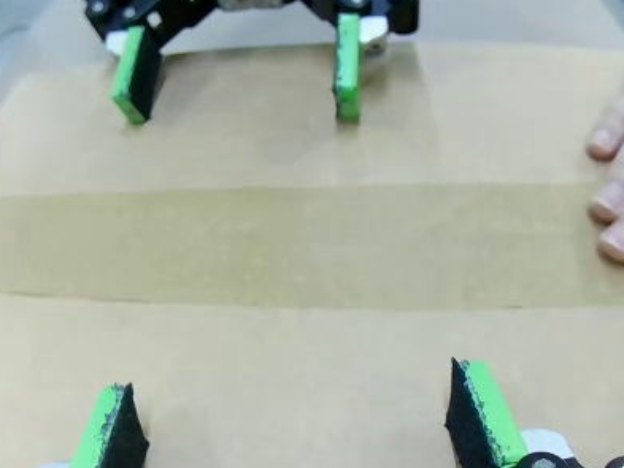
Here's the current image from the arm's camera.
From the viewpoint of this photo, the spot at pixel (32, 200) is 212 mm away.
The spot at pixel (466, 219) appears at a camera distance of 194 mm.
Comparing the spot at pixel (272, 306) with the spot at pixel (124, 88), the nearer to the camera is the spot at pixel (272, 306).
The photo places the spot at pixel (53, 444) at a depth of 144 mm.
